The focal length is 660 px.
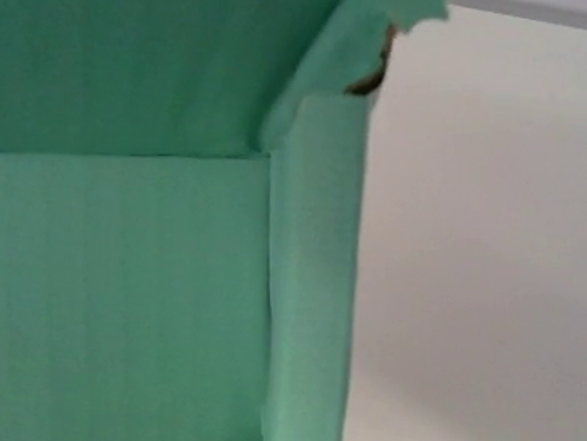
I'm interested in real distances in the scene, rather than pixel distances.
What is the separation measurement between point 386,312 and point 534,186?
128 millimetres

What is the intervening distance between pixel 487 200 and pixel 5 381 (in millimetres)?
378

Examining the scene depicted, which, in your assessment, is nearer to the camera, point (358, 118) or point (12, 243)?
point (358, 118)

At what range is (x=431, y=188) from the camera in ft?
1.489

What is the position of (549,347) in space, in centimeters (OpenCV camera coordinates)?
(13.3, 6.7, 33.9)

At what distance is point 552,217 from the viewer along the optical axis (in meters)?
0.401

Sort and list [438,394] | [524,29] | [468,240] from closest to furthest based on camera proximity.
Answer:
1. [438,394]
2. [468,240]
3. [524,29]

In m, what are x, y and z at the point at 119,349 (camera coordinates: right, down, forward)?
(-0.025, 0.019, 0.095)

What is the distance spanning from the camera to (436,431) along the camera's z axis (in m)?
0.327

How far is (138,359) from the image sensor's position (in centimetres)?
9.5

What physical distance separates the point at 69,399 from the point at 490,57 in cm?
51.0

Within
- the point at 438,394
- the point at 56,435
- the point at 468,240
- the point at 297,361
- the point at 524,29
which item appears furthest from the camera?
the point at 524,29

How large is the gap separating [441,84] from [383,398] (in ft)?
0.934

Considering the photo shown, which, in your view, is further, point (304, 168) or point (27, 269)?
point (27, 269)

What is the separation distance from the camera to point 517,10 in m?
0.581

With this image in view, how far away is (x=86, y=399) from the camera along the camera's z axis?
0.093m

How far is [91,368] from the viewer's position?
94 millimetres

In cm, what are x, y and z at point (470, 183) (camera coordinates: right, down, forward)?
(11.9, -2.4, 44.5)

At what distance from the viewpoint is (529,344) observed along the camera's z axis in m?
0.345

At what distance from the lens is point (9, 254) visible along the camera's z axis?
0.093 meters

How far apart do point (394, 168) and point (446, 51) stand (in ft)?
0.478

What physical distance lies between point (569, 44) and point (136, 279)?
1.649ft

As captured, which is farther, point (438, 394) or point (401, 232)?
point (401, 232)
